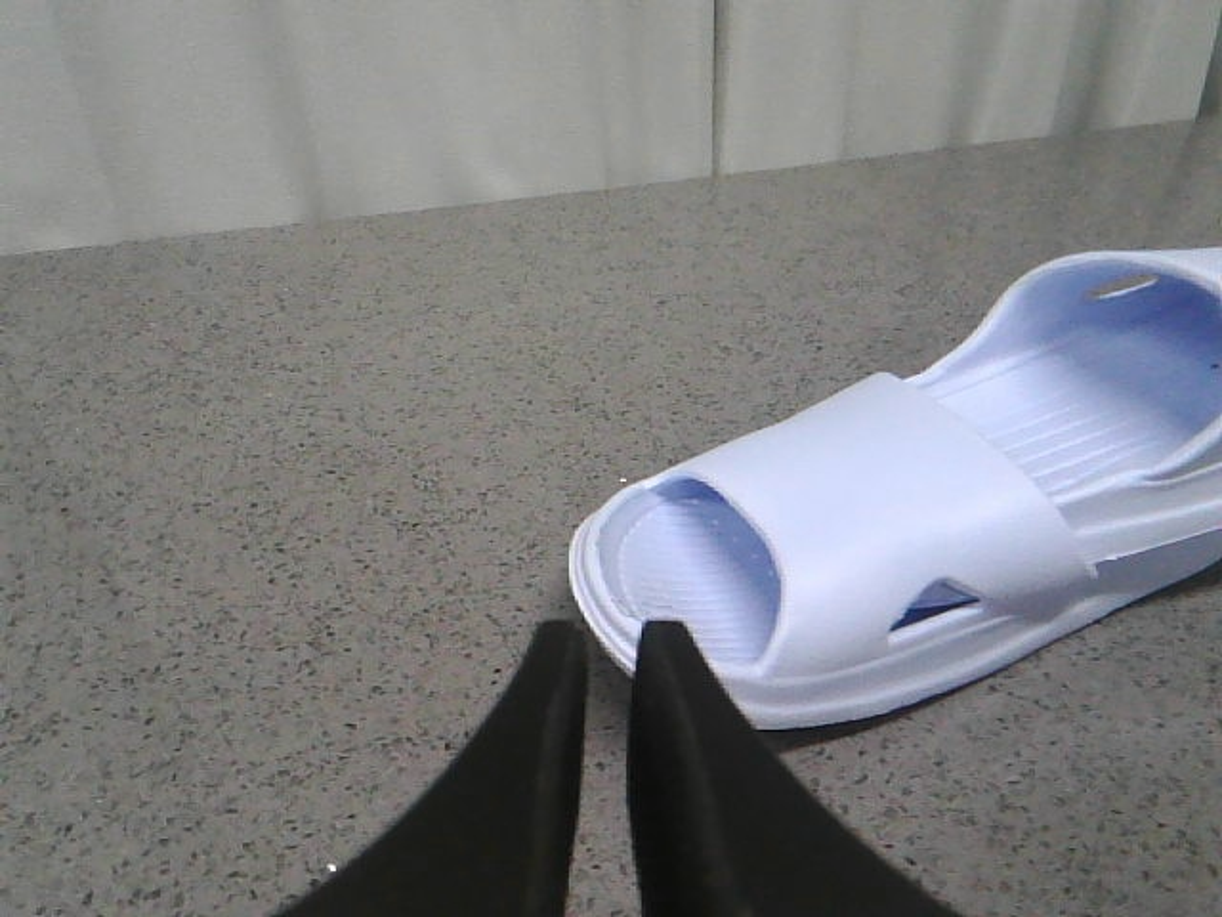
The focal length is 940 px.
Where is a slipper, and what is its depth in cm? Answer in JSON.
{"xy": [863, 554], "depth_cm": 25.1}
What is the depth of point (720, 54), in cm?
57.5
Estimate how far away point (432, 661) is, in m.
0.281
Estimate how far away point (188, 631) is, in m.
0.292
